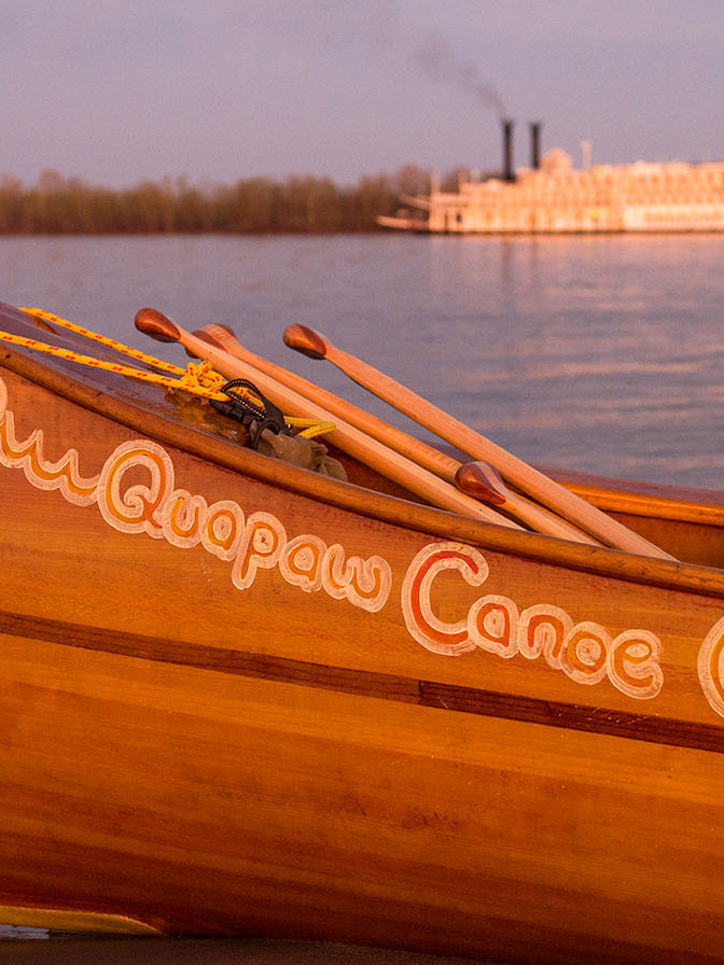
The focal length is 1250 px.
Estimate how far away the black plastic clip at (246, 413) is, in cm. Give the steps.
Edge pixels: (232, 379), (286, 436)
Physical size ≈ 16.3 cm
Apparent size = √((286 − 232)² + (436 − 379)²) = 79 px
Distance = focal length × physical size / apparent size = 1250 × 16.3 / 79 = 257.9 cm
